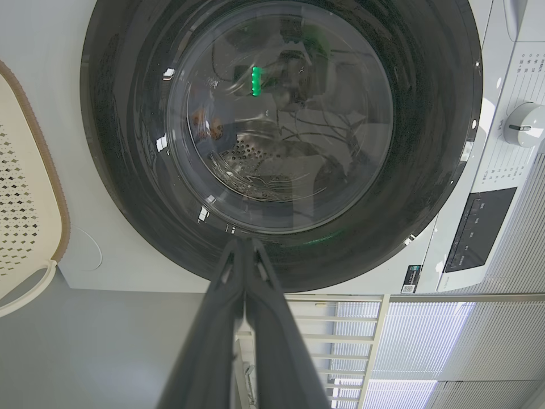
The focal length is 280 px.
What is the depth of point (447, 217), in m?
0.377
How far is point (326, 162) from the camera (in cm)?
37.0
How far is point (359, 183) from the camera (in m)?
0.359
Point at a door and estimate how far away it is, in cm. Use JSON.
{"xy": [116, 170], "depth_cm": 34.3}
